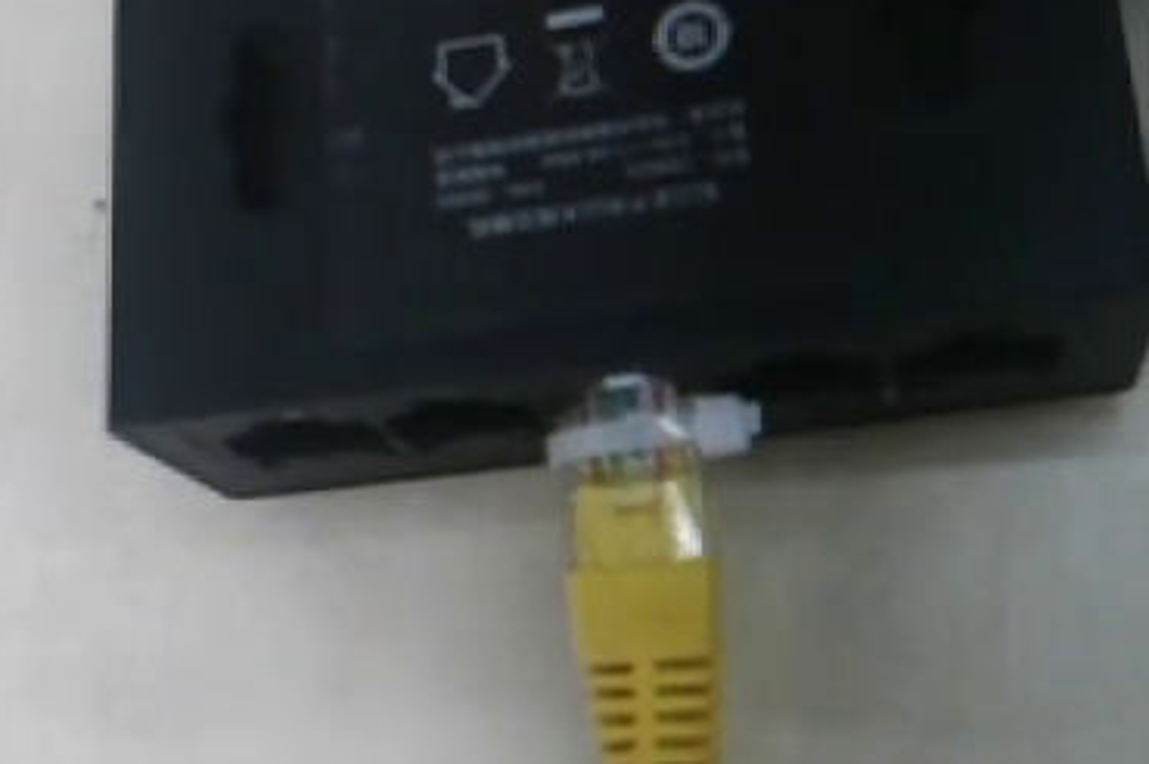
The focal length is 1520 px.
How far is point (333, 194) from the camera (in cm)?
12.1
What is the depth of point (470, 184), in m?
0.12
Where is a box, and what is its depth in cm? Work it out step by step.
Location: (619, 119)
Edge pixels: (113, 166), (1144, 166)
Size in pixels = 1144 - 113 = 1031 px
Physical size ≈ 8.1 cm
Depth = focal length · physical size / size in pixels = 1520 · 8.1 / 1031 = 11.9 cm
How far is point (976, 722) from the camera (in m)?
0.13
